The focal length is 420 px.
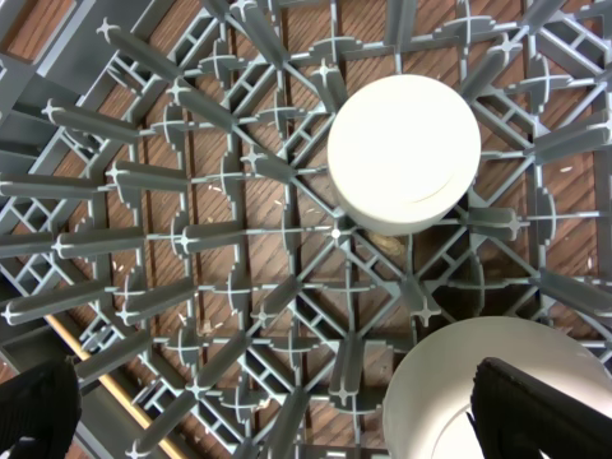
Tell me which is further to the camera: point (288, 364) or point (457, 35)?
point (288, 364)

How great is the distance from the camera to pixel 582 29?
0.779 feet

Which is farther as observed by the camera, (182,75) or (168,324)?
(168,324)

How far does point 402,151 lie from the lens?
0.529ft

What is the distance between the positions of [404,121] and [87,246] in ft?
0.600

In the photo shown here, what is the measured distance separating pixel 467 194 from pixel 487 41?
9.2 centimetres

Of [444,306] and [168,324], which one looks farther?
[168,324]

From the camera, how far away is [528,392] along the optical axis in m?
0.079

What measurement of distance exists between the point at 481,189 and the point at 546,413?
0.203 m

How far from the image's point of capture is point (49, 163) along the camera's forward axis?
30.1cm

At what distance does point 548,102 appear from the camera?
0.250 meters

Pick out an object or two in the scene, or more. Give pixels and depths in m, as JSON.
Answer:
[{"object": "bowl", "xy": [559, 361], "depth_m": 0.183}, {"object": "cup", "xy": [402, 153], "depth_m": 0.161}]

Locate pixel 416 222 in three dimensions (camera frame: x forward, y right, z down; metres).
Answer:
(0.167, 0.043, -0.003)

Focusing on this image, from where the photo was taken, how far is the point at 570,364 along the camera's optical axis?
0.184 m

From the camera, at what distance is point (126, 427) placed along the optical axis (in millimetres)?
277

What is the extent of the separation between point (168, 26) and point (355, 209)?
0.716ft

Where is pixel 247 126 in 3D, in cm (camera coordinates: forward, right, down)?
(28.0, -4.0, -7.0)

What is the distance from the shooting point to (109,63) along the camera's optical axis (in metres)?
0.281
